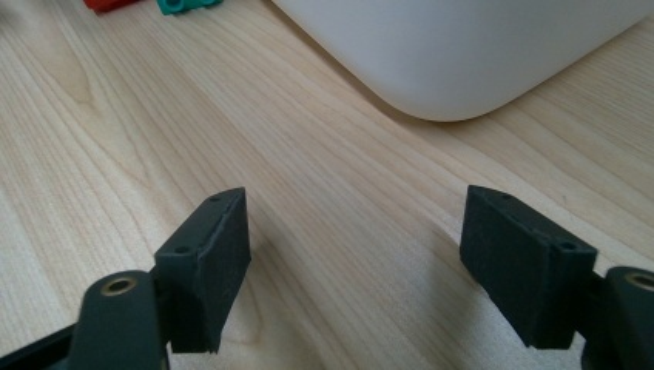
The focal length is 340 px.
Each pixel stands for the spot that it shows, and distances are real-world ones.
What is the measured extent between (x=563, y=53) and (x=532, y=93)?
0.061 feet

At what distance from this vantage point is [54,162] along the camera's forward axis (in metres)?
0.124

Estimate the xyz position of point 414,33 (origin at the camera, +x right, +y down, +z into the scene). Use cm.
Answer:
(2.7, -4.6, 10.1)

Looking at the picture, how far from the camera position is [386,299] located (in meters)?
0.099

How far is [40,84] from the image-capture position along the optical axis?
0.476ft

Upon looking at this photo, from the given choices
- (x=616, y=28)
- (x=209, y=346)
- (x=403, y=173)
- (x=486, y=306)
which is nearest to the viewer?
(x=209, y=346)

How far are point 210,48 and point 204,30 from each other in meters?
0.015

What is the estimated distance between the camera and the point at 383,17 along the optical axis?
0.106 meters

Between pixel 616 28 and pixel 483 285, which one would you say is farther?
pixel 616 28

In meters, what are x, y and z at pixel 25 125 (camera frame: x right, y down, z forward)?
(-0.120, -0.024, 0.133)

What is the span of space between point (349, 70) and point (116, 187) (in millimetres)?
103

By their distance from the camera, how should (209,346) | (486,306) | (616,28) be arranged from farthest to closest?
(616,28) → (486,306) → (209,346)

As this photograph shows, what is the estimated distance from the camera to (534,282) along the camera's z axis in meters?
0.064

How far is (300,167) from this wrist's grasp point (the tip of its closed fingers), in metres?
0.025

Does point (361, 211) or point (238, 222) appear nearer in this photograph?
point (238, 222)

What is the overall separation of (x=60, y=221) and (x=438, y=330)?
0.126m

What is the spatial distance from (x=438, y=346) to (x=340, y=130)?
81 mm

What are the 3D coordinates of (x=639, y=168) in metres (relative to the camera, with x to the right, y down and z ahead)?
(0.115, -0.006, 0.122)

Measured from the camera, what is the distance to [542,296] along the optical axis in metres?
0.062

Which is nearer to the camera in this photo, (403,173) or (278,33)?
(403,173)

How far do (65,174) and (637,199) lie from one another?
204 mm

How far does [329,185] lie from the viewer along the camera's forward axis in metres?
0.119

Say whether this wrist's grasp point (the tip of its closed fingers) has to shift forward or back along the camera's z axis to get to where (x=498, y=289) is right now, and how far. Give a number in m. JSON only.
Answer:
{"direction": "back", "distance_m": 0.038}

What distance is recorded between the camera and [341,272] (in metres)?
0.103

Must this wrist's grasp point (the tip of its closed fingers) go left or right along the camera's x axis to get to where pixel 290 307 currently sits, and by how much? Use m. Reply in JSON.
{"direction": "left", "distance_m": 0.019}

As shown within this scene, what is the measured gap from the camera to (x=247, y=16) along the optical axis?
0.169 metres

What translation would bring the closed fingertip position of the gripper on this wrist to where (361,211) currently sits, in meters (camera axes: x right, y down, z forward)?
(0.003, 0.003, 0.001)
